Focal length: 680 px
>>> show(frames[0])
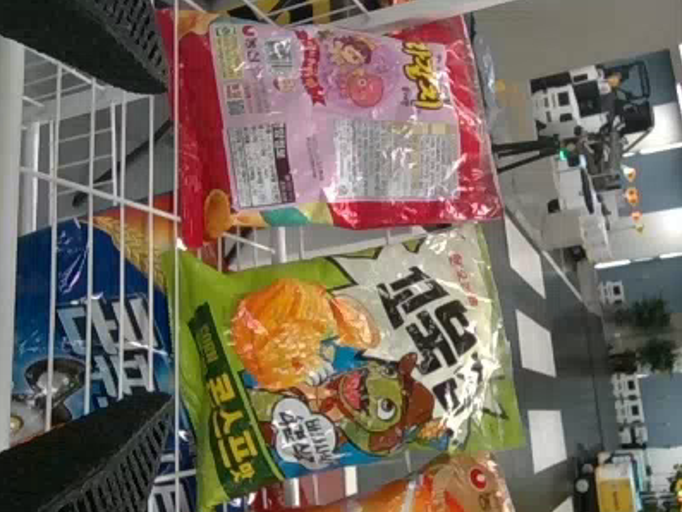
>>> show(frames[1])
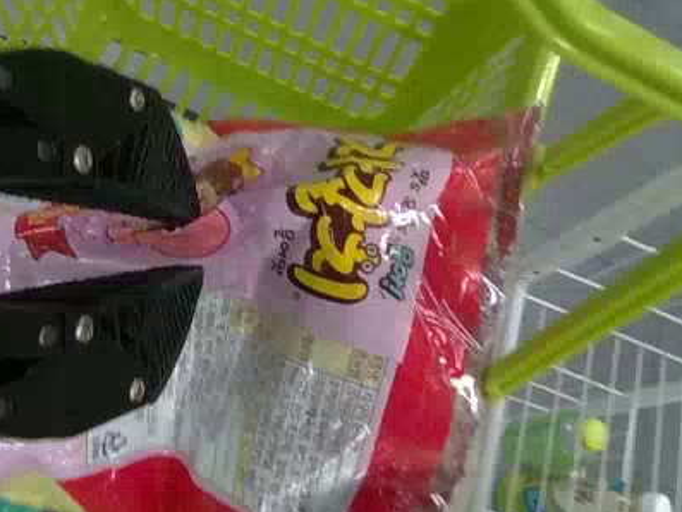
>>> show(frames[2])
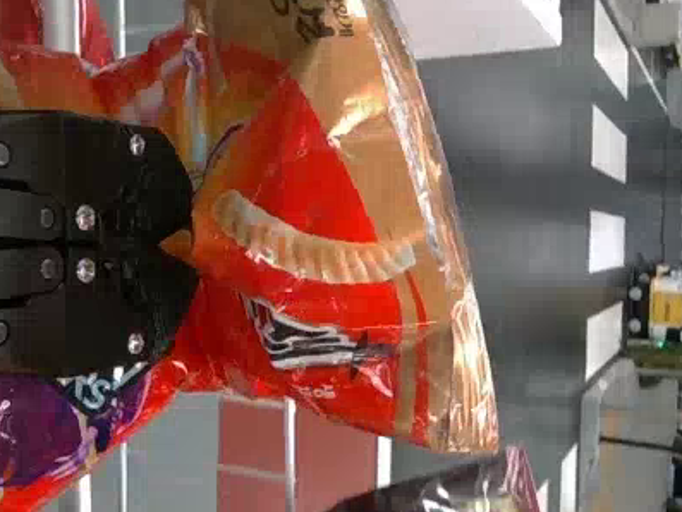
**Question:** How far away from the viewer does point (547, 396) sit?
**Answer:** 421.7 centimetres

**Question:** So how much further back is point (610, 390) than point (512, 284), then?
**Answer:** 141.1 centimetres

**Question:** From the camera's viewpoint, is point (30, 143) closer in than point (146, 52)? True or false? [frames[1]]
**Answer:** True

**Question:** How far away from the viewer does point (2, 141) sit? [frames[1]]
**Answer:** 11.9 centimetres

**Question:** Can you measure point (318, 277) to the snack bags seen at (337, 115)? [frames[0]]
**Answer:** 11.7 centimetres

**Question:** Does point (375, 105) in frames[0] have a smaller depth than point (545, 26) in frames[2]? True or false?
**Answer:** True

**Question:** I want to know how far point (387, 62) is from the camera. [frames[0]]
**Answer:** 49.9 centimetres

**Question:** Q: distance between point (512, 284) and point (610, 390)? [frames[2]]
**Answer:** 202.1 centimetres

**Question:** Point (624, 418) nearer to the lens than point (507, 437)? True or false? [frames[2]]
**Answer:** False

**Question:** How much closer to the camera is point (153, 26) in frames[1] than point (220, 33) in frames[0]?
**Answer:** 10.0 centimetres

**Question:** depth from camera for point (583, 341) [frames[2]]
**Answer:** 479.5 centimetres

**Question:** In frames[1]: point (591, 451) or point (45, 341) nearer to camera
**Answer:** Point (45, 341)

